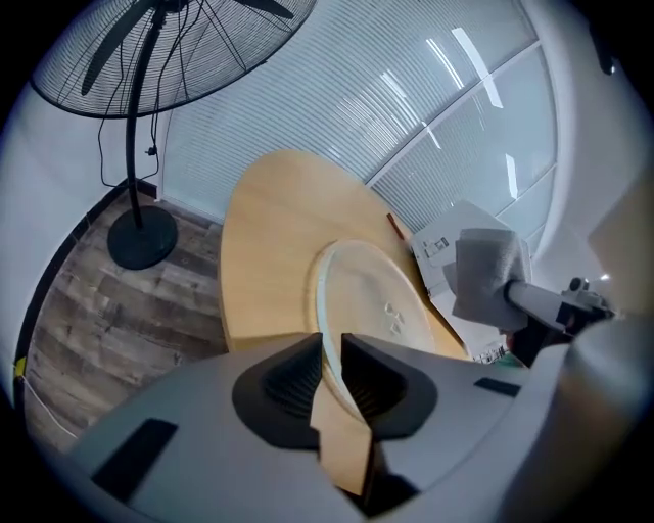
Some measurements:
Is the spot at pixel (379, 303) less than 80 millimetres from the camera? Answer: no
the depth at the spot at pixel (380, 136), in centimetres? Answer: 58.3
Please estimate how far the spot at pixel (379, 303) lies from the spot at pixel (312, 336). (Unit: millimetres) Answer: 109
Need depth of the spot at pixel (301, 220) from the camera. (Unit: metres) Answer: 0.190
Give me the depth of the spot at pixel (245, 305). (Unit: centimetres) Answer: 9.6
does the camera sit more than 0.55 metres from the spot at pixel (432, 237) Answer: no
